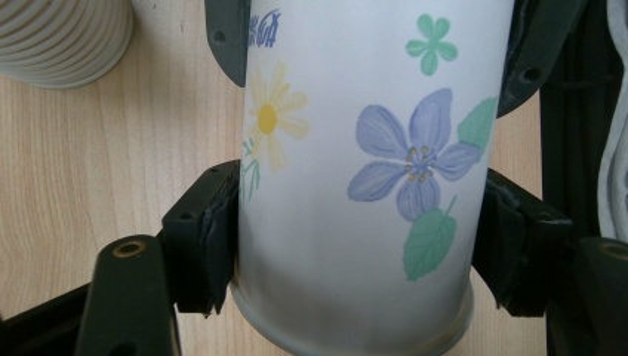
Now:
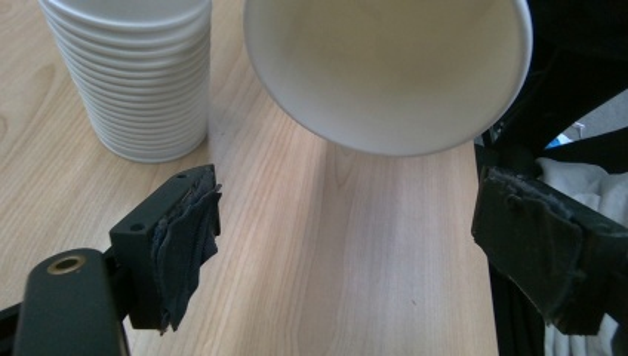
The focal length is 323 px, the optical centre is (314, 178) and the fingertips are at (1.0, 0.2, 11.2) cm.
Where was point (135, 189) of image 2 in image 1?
[86, 123]
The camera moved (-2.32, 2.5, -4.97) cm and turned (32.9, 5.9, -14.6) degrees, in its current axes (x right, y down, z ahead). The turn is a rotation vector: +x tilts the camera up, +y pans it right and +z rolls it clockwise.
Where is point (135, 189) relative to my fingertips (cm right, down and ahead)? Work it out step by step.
In image 1: (86, 123)
Lens distortion: small
With the camera's turn undone = (86, 123) rotated by (-32.9, -5.9, 14.6) degrees = (26, 248)
Parallax in x = 26 - 135 = -109 px
Pixels from centre = 26 - 314 = -288 px
Depth = (focal length * move right - pixels from centre * move ahead) / parallax = (323 * (-2.32) - (-288) * (-4.97)) / (-109) = (-749.36 - 1431.36) / (-109) = -2180.72 / (-109) = 20.0 cm
Right of the camera = (x - centre x) * depth / focal length = (135 - 314) * 20.0 / 323 = -11.1 cm
Down from the camera = (y - centre y) * depth / focal length = (189 - 178) * 20.0 / 323 = 0.7 cm
From the fingertips = (right, down, depth) - fingertips = (-11.1, 0.7, 20.0) - (1.0, 0.2, 11.2) = (-12.1, 0.5, 8.8) cm
Between the fingers? no
